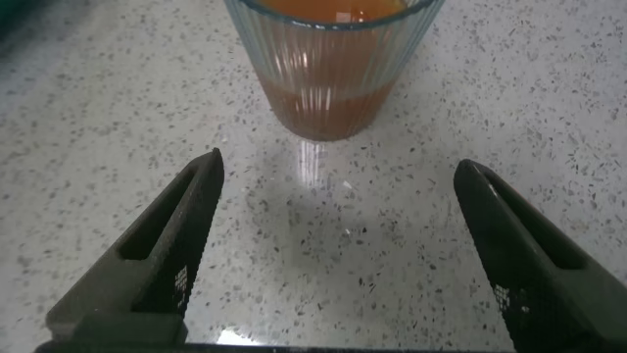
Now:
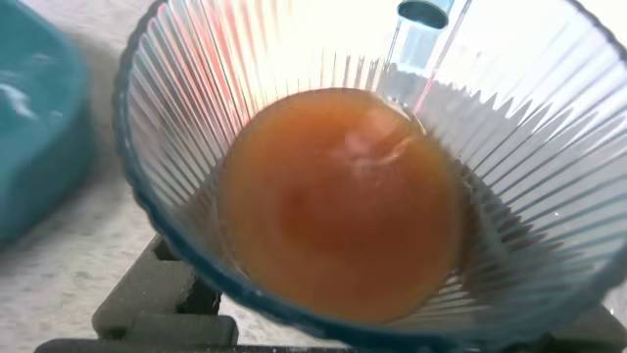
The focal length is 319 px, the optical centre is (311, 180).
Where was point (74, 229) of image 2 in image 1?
[46, 35]
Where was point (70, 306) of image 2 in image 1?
[54, 104]
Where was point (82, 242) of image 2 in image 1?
[56, 46]
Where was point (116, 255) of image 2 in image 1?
[92, 56]
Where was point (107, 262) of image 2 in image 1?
[84, 63]
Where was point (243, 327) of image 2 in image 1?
[233, 112]
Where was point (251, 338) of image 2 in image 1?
[242, 122]
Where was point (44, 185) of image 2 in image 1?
out of view
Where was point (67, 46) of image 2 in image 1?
out of view
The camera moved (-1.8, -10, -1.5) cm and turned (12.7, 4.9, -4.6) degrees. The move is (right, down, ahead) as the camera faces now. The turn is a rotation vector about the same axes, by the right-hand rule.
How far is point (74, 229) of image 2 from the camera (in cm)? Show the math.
In image 1: (46, 35)
Lens distortion: small
With the camera's turn undone = (46, 35) rotated by (-12.7, -4.9, 4.6) degrees = (31, 85)
Shift in y = 85 − 229 = -144 px
Pixels from centre = 85 − 180 = -95 px
Depth = (focal length × move down − pixels from centre × move ahead) ÷ shift = (319 × (-10) − (-95) × (-1.5)) ÷ (-144) = (-3190 − 142.5) ÷ (-144) = -3332.5 ÷ (-144) = 23.1 cm
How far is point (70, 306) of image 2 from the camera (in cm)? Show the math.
In image 1: (54, 104)
Lens distortion: small
With the camera's turn undone = (54, 104) rotated by (-12.7, -4.9, 4.6) degrees = (21, 151)
Shift in y = 151 − 306 = -155 px
Pixels from centre = 151 − 180 = -29 px
Depth = (focal length × move down − pixels from centre × move ahead) ÷ shift = (319 × (-10) − (-29) × (-1.5)) ÷ (-155) = (-3190 − 43.5) ÷ (-155) = -3233.5 ÷ (-155) = 20.9 cm
